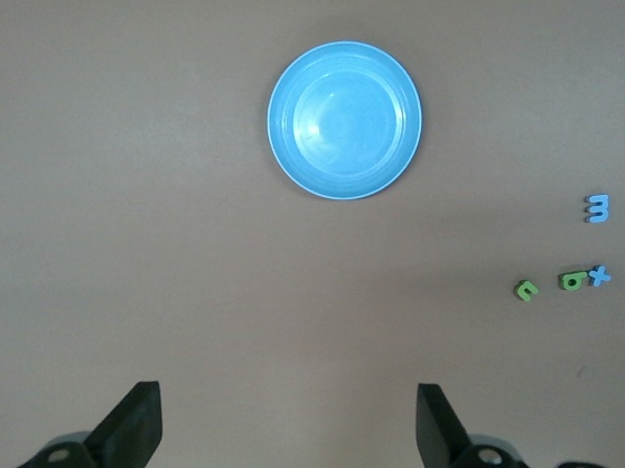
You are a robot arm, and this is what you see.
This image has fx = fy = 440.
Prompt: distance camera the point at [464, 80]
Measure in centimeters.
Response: about 57.0 centimeters

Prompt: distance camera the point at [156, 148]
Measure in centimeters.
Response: about 61.1 centimeters

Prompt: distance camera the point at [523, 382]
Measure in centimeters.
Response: about 62.7 centimeters

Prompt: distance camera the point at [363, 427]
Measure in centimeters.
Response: about 65.5 centimeters

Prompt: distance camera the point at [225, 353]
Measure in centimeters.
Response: about 65.1 centimeters

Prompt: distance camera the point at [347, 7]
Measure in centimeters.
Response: about 56.7 centimeters

